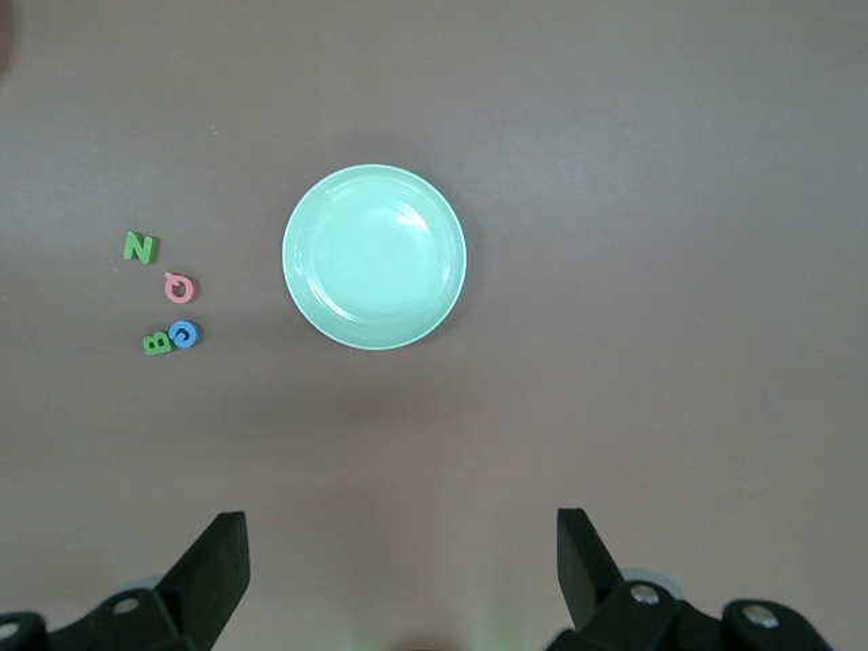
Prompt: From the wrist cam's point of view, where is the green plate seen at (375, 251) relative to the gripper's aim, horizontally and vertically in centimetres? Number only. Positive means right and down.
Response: (-5.4, -9.5)

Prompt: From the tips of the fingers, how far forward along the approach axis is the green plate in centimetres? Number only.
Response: 43.6

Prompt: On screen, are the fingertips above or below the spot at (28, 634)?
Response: above

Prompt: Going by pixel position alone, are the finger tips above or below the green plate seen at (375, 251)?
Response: below

